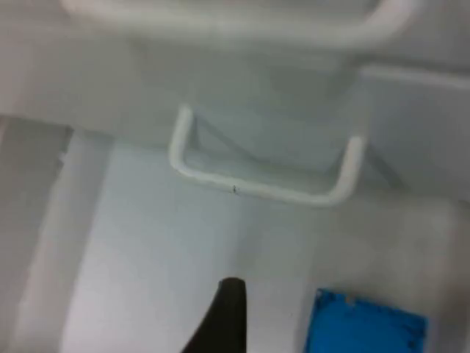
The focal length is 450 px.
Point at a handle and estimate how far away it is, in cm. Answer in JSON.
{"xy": [275, 26], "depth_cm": 12.4}
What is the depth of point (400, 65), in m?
0.131
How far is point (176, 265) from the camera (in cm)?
30.4
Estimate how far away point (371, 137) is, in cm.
17.2
